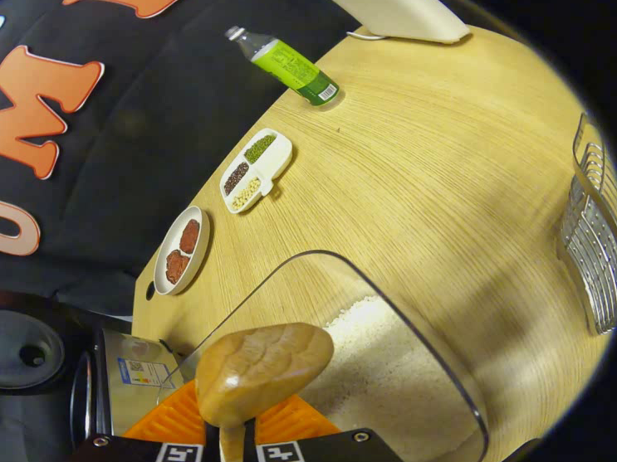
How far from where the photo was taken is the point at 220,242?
45.7cm

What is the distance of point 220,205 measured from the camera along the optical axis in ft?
1.72

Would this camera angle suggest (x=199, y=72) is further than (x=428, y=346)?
Yes

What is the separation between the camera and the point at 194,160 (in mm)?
613

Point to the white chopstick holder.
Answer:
(399, 8)

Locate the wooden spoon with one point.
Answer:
[265,372]

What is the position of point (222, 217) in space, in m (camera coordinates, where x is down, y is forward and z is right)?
(-0.031, 0.494, -0.165)

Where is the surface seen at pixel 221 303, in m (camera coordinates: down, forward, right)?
(0.125, 0.373, -0.129)

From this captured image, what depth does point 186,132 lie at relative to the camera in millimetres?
552

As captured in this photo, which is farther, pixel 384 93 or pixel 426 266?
pixel 384 93

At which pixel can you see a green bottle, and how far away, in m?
(287, 66), 0.317 m

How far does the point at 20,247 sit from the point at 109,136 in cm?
51.9

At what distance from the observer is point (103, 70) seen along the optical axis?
0.34 meters

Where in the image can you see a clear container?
[441, 390]

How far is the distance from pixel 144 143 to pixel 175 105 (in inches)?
5.08

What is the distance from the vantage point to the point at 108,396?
0.477 feet

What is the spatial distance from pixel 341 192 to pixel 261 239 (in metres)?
0.14

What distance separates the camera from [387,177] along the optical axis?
0.28 metres

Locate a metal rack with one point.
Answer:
[594,232]

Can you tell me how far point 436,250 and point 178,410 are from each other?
21.8 centimetres

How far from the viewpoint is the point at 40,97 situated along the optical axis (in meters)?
0.28

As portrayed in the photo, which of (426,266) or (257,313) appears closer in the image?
(426,266)
